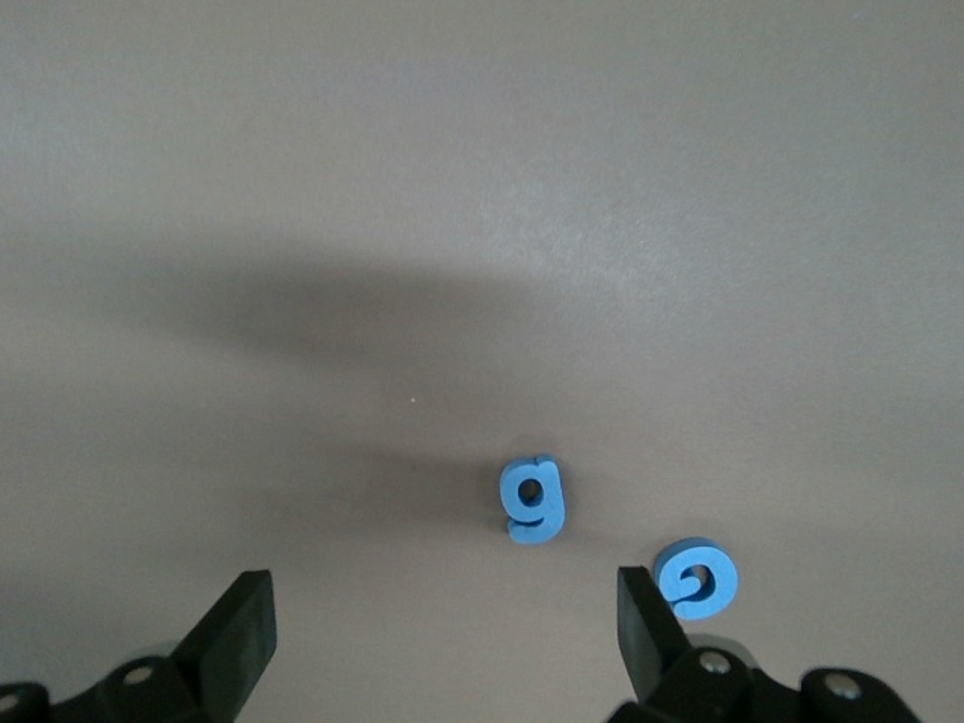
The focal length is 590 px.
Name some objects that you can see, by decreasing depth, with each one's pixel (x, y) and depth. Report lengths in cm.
blue number 9: [690, 598], 23.4 cm
blue number 9: [530, 488], 23.1 cm

